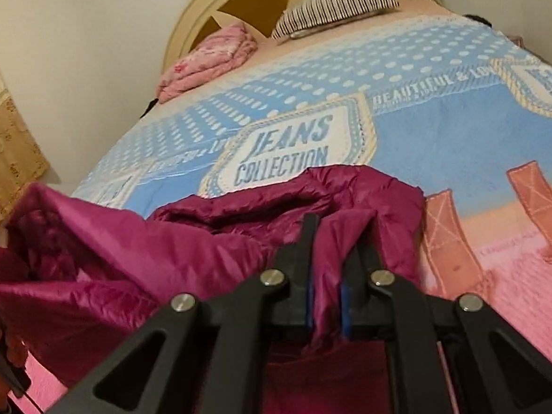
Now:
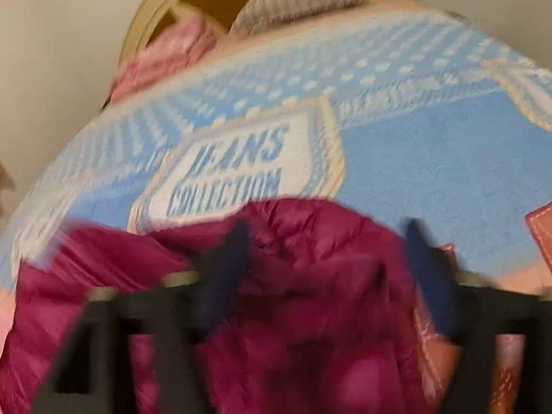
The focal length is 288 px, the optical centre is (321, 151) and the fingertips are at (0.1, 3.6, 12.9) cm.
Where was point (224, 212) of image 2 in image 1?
[285, 177]
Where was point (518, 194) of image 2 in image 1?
[503, 157]
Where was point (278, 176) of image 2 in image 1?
[325, 151]
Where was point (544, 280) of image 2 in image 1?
[518, 214]
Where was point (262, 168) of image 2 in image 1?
[313, 146]
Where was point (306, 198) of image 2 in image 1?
[349, 165]
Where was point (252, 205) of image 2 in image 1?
[309, 172]
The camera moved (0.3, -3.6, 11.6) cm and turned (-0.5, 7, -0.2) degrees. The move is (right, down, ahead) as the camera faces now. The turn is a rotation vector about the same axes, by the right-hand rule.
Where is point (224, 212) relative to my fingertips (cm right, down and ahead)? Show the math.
Same point in image 1: (285, 177)
Lens distortion: too large to triangulate
Depth by eye ≈ 32.5 cm
Right of the camera ≈ -11.6 cm
Down from the camera ≈ 7.3 cm
Offset = (right, down, depth) - fingertips = (-11.6, 7.3, 32.5) - (0.1, 3.6, 12.9) = (-11.7, 3.7, 19.6) cm
Between the fingers? no
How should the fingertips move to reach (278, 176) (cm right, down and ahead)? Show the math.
Same point in image 1: (325, 151)
Lens distortion: small
Corrected for the turn = (325, 151) rotated by (0.5, -7, 0.2) degrees = (290, 148)
Shift in y = 148 - 176 = -28 px
Pixels from centre = 148 - 151 = -3 px
Depth = (focal length × move down - pixels from centre × move ahead) / shift = (288 × (-3.6) - (-3) × 11.6) / (-28) = (-1036.8 - (-34.8)) / (-28) = -1002 / (-28) = 35.8 cm
Right of the camera = (x - centre x) × depth / focal length = (278 - 321) × 35.8 / 288 = -5.3 cm
Down from the camera = (y - centre y) × depth / focal length = (176 - 151) × 35.8 / 288 = 3.1 cm
Offset = (right, down, depth) - fingertips = (-5.3, 3.1, 35.8) - (0.1, 3.6, 12.9) = (-5.4, -0.5, 22.9) cm
Between the fingers? no
